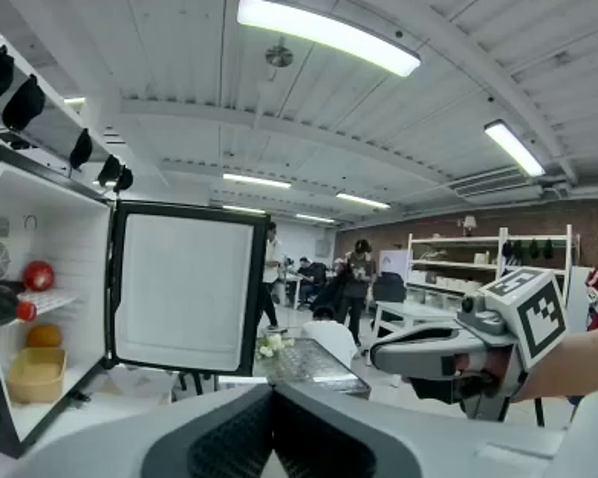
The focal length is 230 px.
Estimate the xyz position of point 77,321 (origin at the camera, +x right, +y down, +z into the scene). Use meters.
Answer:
(-0.607, 0.209, 0.439)

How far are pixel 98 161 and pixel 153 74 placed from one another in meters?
1.269

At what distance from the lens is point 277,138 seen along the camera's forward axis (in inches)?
133.76

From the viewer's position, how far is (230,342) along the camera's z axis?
22.04 inches

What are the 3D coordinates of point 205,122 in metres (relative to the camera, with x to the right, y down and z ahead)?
(-1.270, -1.682, 2.995)

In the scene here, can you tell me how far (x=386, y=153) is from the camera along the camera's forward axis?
3.540 meters

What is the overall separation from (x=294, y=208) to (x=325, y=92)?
2608 mm

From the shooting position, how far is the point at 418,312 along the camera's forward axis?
2369 mm

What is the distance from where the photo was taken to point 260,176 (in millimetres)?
4596

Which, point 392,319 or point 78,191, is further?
point 392,319

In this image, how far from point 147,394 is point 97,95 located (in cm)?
302.0

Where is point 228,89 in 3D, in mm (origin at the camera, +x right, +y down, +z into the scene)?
(-757, -1746, 2395)

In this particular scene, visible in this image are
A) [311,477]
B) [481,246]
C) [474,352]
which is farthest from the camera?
[481,246]

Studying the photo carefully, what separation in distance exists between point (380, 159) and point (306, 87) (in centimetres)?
166.9

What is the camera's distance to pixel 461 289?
11.660 feet

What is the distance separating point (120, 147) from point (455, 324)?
4.991 meters

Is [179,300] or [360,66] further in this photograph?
[360,66]

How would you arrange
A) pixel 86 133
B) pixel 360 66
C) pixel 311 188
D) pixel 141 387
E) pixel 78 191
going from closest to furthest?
pixel 78 191, pixel 141 387, pixel 86 133, pixel 360 66, pixel 311 188

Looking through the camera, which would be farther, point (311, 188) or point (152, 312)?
point (311, 188)

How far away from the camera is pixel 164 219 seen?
0.541 m

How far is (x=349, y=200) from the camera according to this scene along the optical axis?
4.983 m

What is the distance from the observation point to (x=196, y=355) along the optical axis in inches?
20.74

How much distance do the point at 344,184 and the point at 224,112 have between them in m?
2.906
